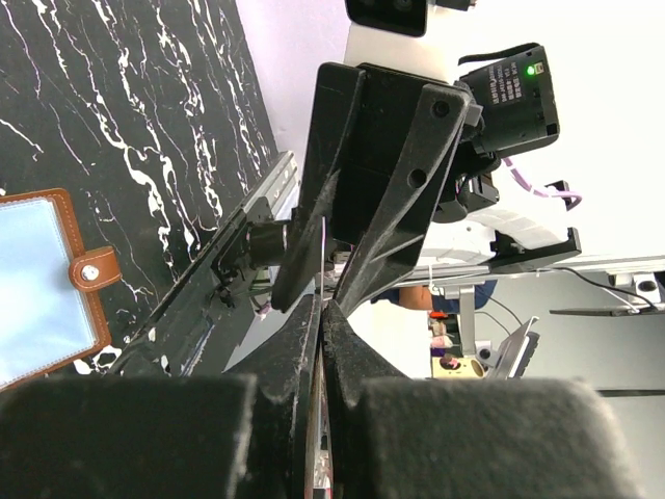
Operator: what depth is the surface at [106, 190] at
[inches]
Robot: 12.8
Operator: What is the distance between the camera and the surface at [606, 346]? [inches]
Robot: 101.6
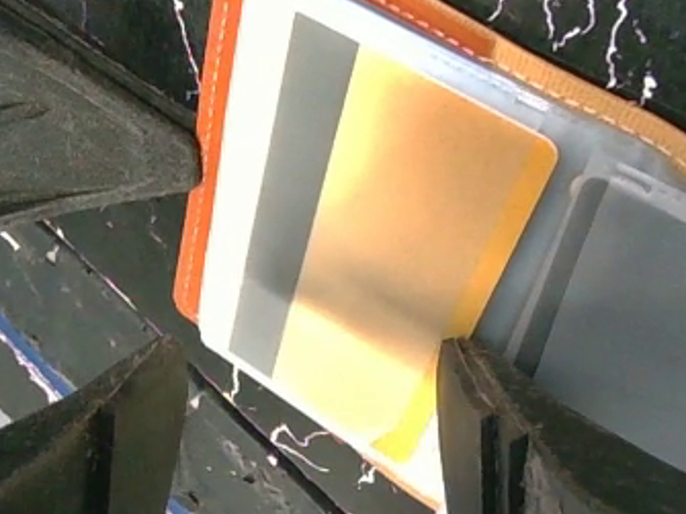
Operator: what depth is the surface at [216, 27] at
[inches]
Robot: 6.3
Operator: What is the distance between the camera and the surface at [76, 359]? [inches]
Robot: 11.0
